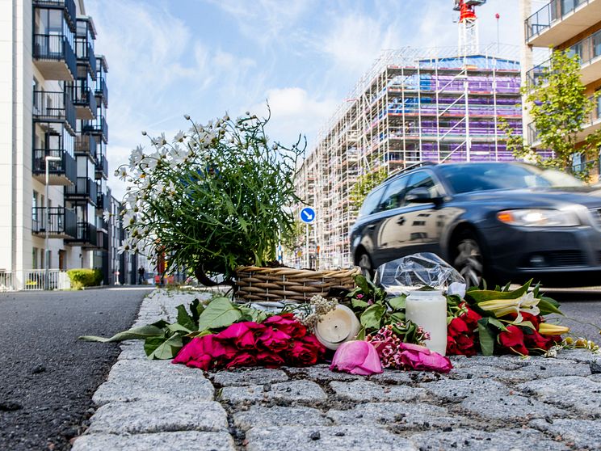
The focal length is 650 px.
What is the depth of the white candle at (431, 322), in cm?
279.9
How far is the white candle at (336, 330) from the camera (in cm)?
277.7
